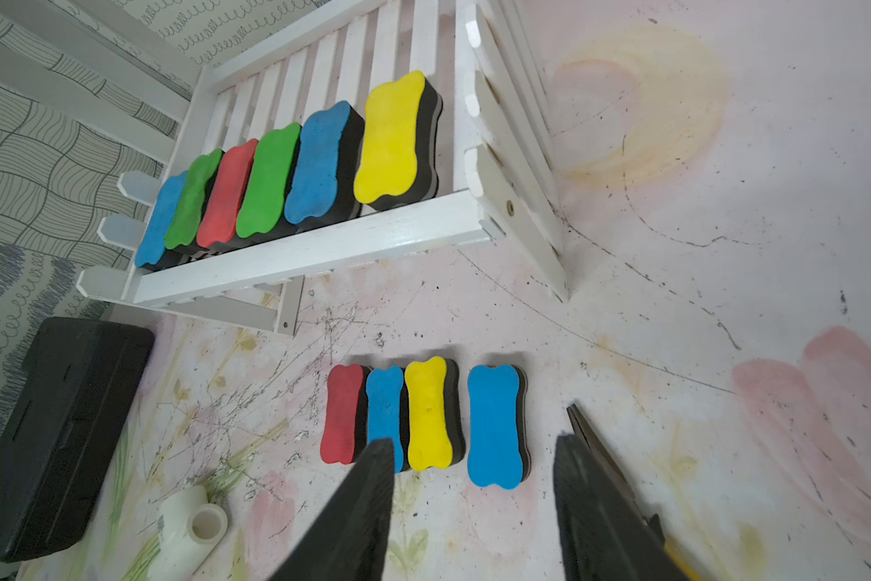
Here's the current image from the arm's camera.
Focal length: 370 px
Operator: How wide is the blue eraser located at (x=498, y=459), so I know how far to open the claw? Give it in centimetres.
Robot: 3.7
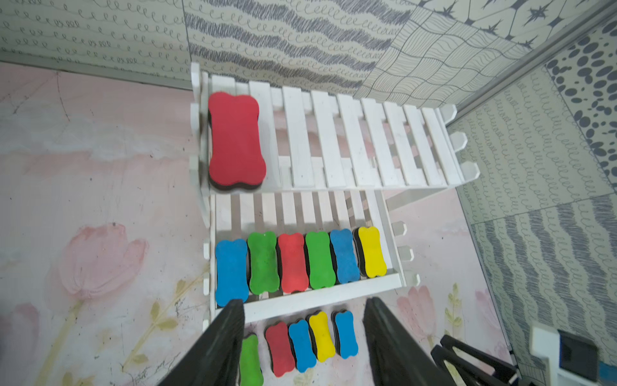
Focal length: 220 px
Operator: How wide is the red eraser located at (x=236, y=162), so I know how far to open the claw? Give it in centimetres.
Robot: 3.2
